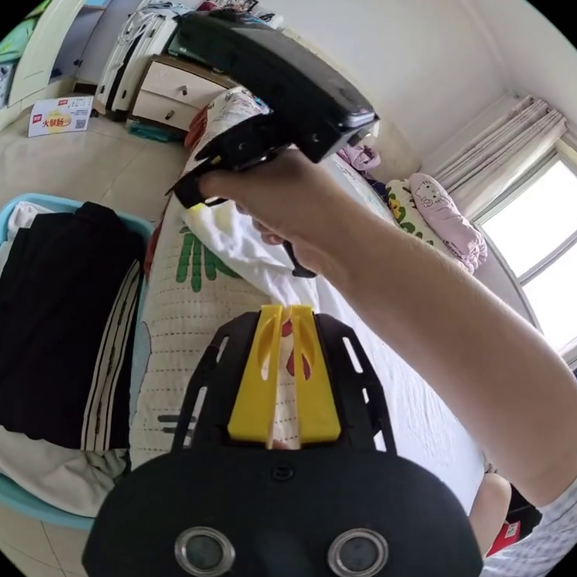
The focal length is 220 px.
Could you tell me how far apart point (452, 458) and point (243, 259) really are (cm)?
50.4 cm
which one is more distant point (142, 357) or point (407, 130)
Point (407, 130)
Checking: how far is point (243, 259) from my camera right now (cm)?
22.6 cm
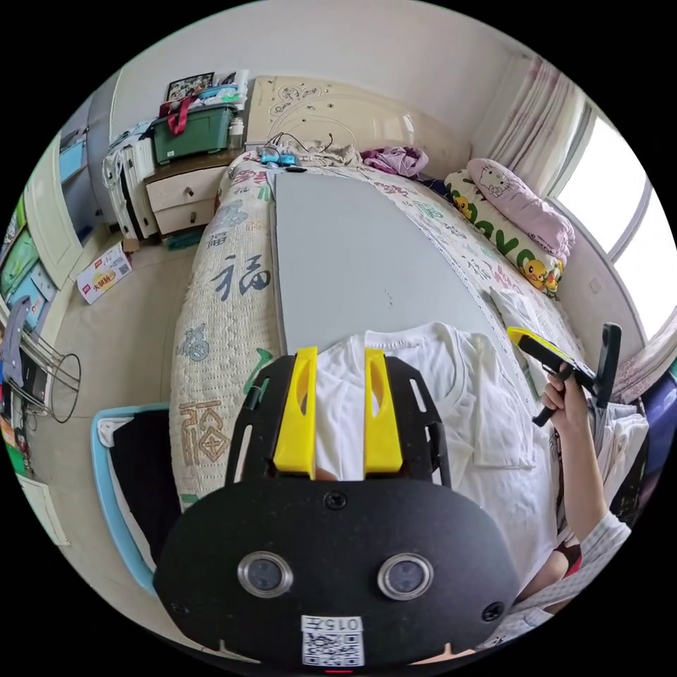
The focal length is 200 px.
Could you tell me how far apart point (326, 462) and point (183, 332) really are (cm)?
31.6 cm
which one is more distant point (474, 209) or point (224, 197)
Point (474, 209)
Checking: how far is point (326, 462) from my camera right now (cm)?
20.7 cm
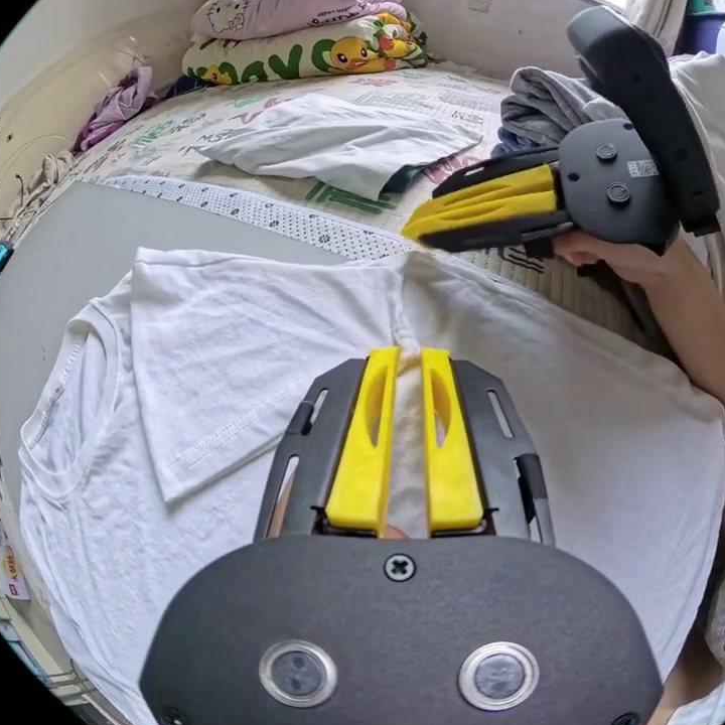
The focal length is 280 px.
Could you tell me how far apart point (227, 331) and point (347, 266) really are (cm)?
11.9 cm
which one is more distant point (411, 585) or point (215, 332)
Point (215, 332)
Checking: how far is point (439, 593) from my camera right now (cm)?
4.1 cm
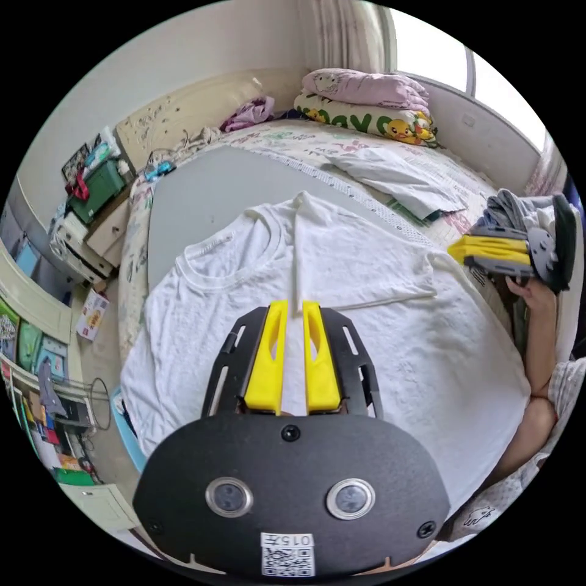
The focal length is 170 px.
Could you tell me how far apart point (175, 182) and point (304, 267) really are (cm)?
82.8 cm
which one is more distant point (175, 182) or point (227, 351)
Point (175, 182)
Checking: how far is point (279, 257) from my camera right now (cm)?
28.2 cm
